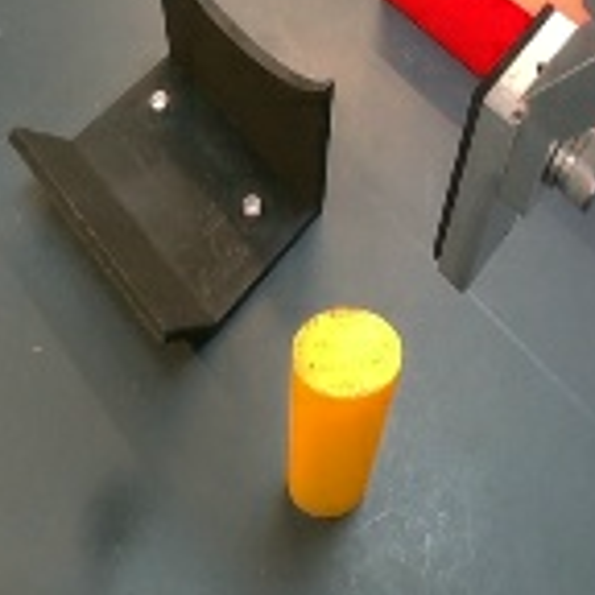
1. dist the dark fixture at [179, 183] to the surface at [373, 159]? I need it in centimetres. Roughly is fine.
roughly 11 cm
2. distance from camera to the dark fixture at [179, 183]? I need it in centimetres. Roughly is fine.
roughly 34 cm
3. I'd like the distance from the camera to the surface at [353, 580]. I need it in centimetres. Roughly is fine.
roughly 28 cm
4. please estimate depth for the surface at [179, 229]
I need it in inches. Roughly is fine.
roughly 13 in
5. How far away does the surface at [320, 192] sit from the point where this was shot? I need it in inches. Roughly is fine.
roughly 13 in
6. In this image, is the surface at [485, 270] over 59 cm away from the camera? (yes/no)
no
